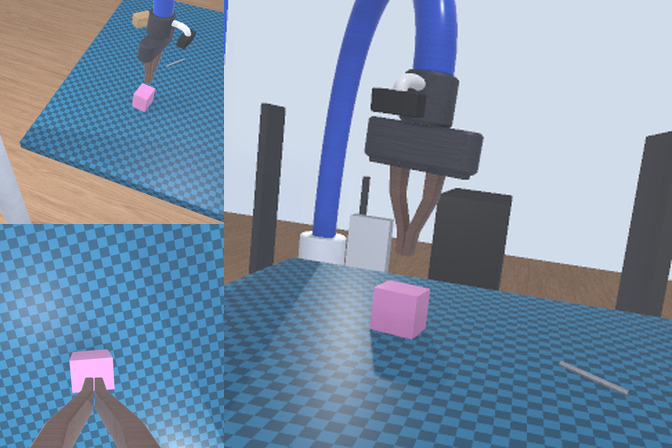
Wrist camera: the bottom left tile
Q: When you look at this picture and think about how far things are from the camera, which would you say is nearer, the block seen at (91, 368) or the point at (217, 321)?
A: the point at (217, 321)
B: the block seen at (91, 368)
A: B
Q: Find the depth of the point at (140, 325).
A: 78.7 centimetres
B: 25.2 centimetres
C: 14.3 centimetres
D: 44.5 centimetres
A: B
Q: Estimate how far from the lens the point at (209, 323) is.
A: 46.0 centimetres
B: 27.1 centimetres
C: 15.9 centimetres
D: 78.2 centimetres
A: B
